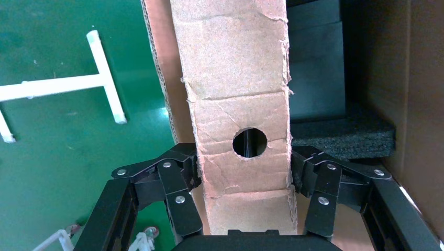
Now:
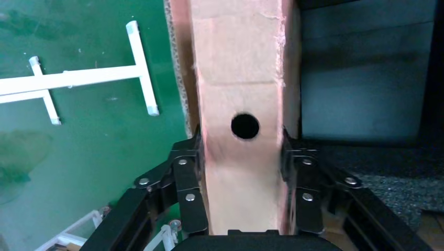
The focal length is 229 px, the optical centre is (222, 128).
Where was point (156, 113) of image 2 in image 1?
[123, 120]
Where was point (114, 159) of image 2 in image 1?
[80, 173]
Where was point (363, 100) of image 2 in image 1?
[303, 84]
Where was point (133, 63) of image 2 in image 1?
[96, 72]
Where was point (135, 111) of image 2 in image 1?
[100, 121]
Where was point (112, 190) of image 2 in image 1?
[79, 207]
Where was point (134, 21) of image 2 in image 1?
[95, 31]
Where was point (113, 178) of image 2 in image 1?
[80, 193]
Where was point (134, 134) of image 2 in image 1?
[101, 145]
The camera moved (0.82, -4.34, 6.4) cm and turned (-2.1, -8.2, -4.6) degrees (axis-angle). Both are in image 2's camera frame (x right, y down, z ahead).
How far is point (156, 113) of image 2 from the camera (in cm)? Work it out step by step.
In image 1: (123, 120)
Lens distortion: small
Without the rotation = (123, 120) rotated by (2.1, 8.2, 4.6) degrees = (161, 106)
Disparity in y = 106 − 113 = -7 px, too small to triangulate
Depth by eye ≈ 135.4 cm
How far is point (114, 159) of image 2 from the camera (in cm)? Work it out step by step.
In image 1: (80, 173)
Lens distortion: small
Without the rotation = (80, 173) rotated by (2.1, 8.2, 4.6) degrees = (120, 152)
Disparity in y = 152 − 159 = -7 px, too small to triangulate
Depth by eye ≈ 169.8 cm
